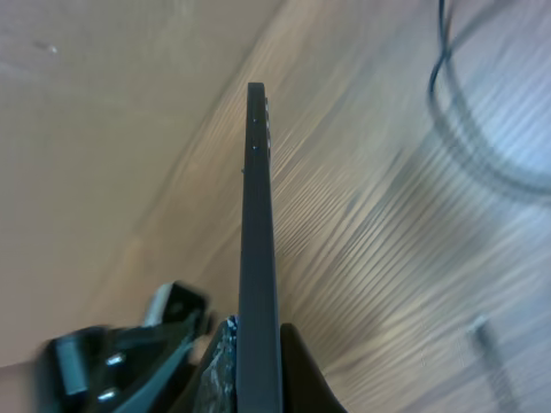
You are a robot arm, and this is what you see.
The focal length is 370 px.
<question>I'd like the distance from the camera to the point at x=21, y=334. Report lengths in cm. No need to be exact.</question>
<answer>71 cm</answer>
<question>The point at x=331, y=44 or the point at x=130, y=203, which one's closer?</question>
<answer>the point at x=331, y=44</answer>
<question>How far apart are the point at x=330, y=38 and the point at x=436, y=311 in real space, point to point? Report lengths in cm. No need to be exact.</question>
<answer>32 cm</answer>
<question>Please tell me the depth of the point at x=436, y=311 as seen from the camera. Report lengths in cm. No need to be exact.</question>
<answer>36 cm</answer>
<question>Where along the depth axis is the point at x=150, y=391, counting from the camera? Report lengths in cm. No need to be exact.</question>
<answer>21 cm</answer>
